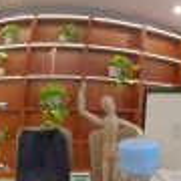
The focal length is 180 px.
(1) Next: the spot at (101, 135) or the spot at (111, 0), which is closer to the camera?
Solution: The spot at (101, 135)
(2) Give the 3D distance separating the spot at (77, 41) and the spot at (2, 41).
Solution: ~1.13m
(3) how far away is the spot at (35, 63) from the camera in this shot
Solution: ~2.40m
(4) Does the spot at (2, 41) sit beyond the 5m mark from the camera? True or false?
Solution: False
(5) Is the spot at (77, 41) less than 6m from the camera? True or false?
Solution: True
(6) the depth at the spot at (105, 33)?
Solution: ~2.55m
